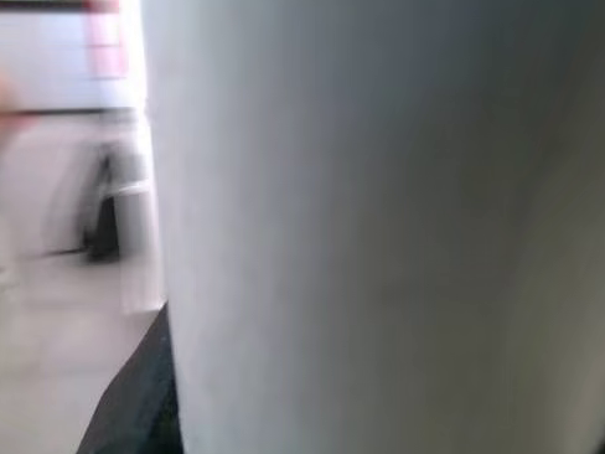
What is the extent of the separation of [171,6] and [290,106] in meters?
0.023

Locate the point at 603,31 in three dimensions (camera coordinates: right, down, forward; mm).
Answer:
(22, -15, 38)

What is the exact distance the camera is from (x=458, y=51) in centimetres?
3.7

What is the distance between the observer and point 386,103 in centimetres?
3.9

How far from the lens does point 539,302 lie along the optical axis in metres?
0.044

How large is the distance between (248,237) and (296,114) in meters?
0.012

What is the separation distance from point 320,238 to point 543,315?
2.1 cm

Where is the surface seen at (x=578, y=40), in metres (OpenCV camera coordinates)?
(0.021, -0.014, 0.038)

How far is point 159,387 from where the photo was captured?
6.2 centimetres

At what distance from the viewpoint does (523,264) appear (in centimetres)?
4.2

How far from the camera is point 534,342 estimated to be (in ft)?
0.148

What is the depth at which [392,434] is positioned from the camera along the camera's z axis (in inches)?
2.09

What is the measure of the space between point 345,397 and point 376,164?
0.023 meters

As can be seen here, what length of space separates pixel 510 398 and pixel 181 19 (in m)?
0.049

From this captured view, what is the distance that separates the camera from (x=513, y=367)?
4.6 centimetres

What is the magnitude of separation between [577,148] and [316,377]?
0.029m

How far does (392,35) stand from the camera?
0.038m

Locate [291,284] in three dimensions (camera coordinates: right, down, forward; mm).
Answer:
(-1, 5, 44)
